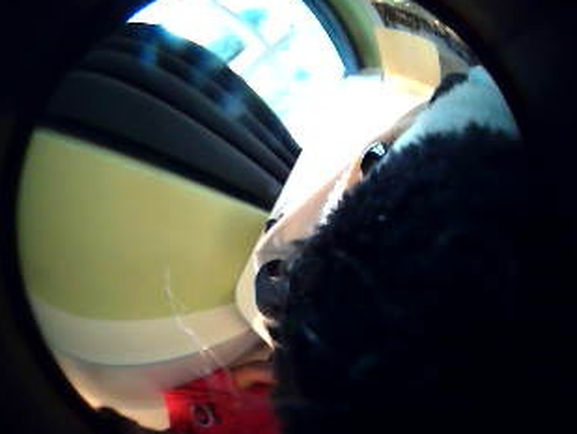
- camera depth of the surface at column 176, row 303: 26.3 centimeters.
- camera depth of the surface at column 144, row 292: 18.9 centimeters.
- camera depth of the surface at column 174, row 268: 24.7 centimeters.
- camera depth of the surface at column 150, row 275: 19.9 centimeters.
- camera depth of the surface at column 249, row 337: 33.4 centimeters.
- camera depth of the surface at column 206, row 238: 30.3 centimeters.
